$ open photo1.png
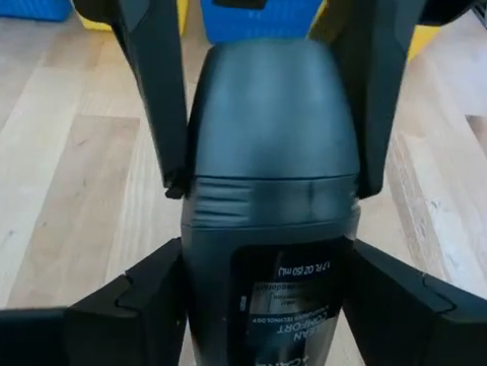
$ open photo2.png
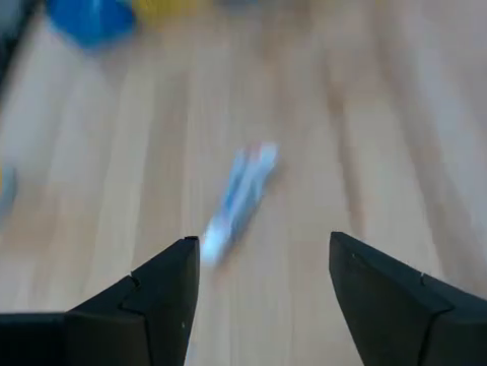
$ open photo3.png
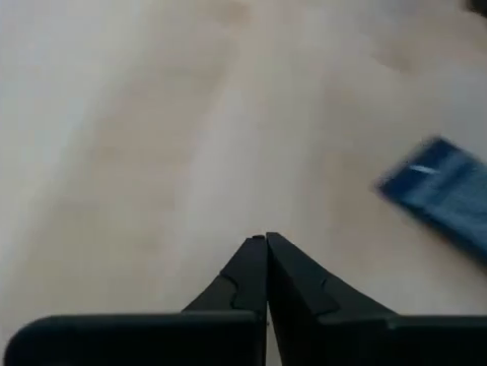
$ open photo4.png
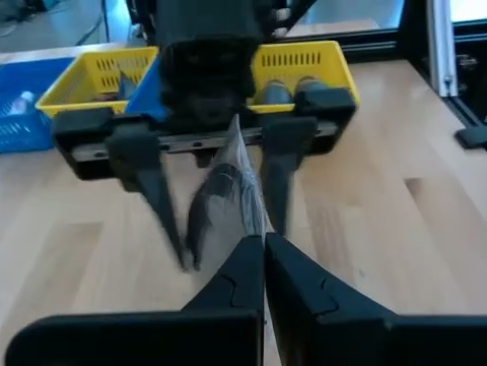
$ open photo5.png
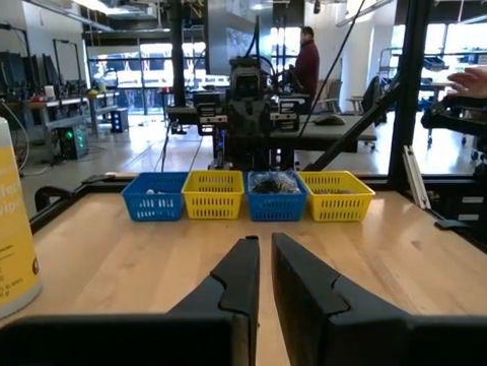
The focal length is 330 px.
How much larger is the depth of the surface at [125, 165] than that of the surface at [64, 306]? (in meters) The surface at [125, 165] sits 3.482 m further back.
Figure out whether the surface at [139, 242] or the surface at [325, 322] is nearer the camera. The surface at [325, 322], I think.
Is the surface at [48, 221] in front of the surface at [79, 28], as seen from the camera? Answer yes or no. yes
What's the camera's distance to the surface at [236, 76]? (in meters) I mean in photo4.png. Maybe 0.199 m.
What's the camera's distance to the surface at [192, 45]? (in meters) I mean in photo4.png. Maybe 0.160 m.
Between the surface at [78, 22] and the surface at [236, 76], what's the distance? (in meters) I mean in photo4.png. Close to 4.278 m.
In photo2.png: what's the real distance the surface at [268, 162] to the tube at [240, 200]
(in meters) It's about 0.040 m.
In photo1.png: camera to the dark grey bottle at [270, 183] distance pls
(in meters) 0.075 m or so.
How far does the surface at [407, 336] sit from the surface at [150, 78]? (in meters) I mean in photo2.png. Estimated: 0.398 m.
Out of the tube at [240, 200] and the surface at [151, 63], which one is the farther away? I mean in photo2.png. That would be the surface at [151, 63].
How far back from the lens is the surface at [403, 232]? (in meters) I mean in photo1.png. Around 0.219 m.
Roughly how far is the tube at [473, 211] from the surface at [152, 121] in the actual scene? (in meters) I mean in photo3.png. Roughly 0.128 m in a straight line.
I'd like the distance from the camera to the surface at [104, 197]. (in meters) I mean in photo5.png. 0.733 m from the camera.
